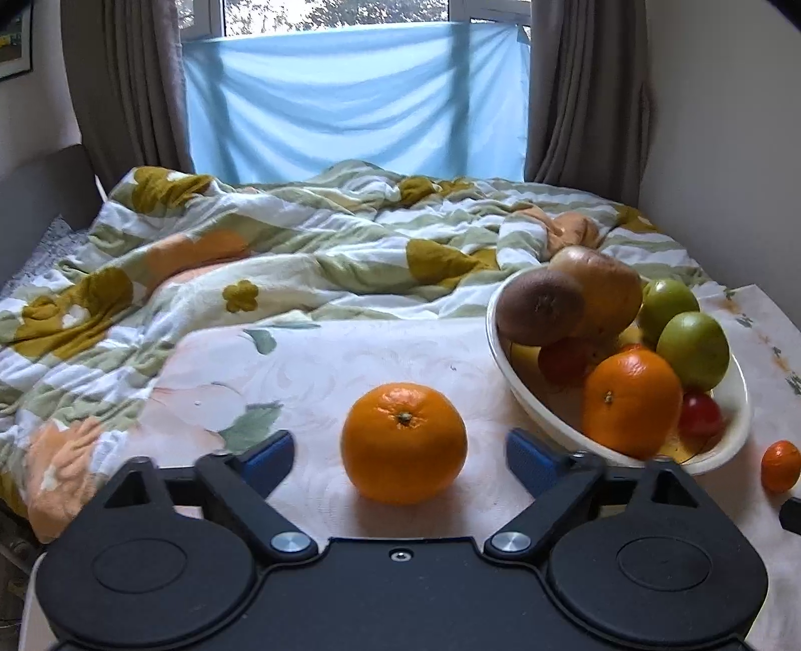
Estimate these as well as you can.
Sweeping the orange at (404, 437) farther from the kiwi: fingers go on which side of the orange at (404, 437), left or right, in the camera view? right
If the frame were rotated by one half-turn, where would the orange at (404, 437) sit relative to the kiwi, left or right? right
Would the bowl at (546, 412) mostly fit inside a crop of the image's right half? yes
